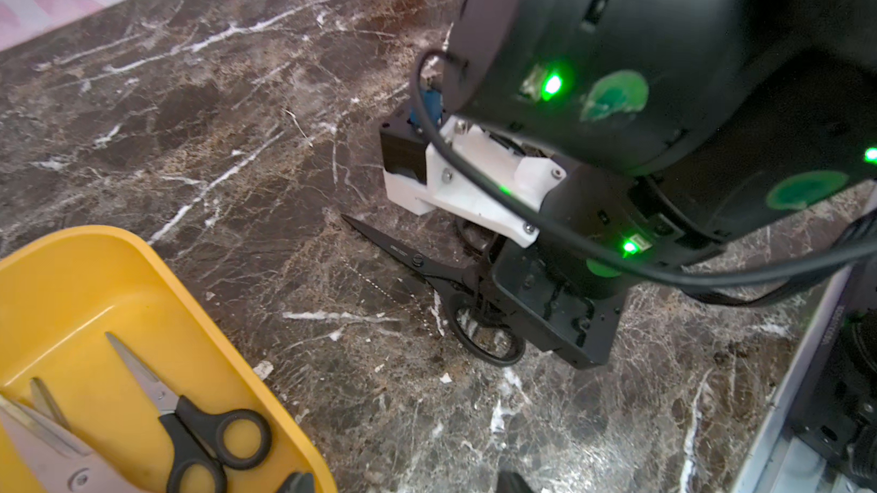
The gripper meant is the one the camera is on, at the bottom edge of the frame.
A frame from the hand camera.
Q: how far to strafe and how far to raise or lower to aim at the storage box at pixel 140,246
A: 15.4 centimetres left, 1.3 centimetres up.
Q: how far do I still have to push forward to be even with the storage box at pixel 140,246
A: About 13.5 centimetres.
